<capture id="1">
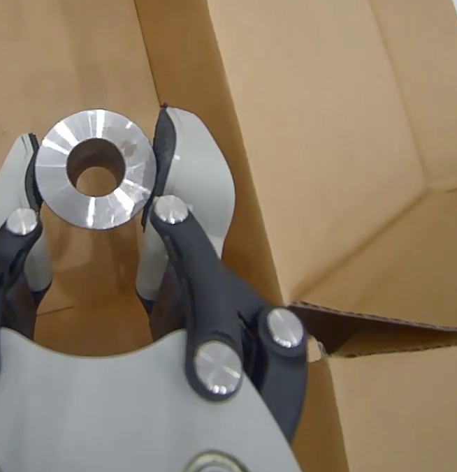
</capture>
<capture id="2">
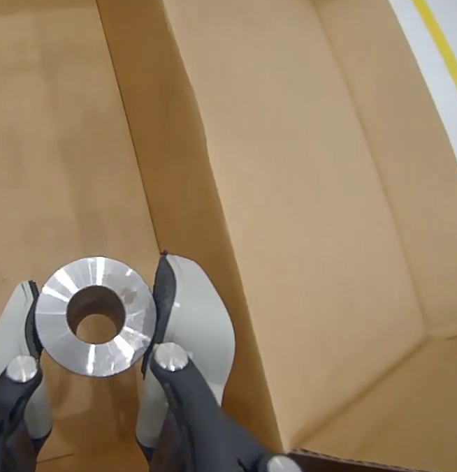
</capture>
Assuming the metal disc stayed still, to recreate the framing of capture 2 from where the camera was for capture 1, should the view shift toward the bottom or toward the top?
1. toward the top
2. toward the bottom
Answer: 1
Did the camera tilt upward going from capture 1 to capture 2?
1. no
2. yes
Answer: 2
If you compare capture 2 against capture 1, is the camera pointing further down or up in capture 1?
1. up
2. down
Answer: 2
